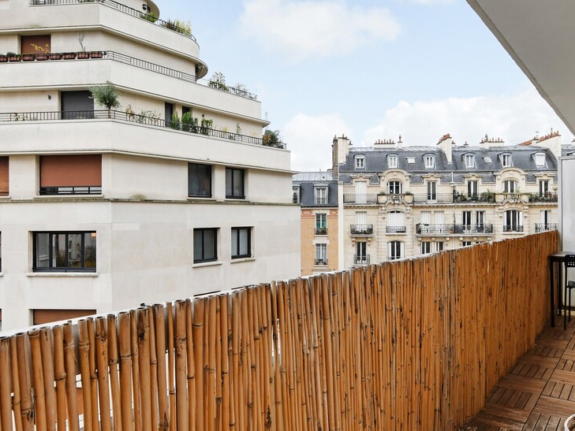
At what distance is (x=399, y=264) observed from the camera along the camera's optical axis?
2060 millimetres

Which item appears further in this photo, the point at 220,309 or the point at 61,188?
the point at 61,188

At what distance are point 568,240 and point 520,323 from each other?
110 inches

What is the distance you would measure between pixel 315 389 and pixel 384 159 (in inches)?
1089

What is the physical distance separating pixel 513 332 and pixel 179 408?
3.37 m

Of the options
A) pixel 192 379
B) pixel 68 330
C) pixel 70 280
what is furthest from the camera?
pixel 70 280

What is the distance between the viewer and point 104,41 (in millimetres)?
16873

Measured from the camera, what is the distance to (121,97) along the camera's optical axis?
16.4 metres

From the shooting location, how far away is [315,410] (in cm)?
158

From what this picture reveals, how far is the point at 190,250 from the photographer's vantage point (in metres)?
16.4

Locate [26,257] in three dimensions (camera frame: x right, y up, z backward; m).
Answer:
(-8.28, -1.34, -14.39)

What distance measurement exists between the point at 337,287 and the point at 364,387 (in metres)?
0.48

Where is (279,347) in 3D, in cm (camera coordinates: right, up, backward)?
(-2, -43, -143)

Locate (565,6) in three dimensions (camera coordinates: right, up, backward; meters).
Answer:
(1.71, 1.28, -2.68)

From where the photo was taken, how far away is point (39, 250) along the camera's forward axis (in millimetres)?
14589

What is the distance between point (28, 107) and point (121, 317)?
18.1m

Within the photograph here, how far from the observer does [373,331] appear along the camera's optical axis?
6.17ft

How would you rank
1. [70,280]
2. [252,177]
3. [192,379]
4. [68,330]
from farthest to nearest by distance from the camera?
[252,177] → [70,280] → [192,379] → [68,330]

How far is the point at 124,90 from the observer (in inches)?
635

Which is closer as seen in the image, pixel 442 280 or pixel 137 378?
pixel 137 378

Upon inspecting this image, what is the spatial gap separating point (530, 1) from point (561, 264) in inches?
154

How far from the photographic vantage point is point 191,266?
54.1ft

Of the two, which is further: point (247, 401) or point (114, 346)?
point (247, 401)
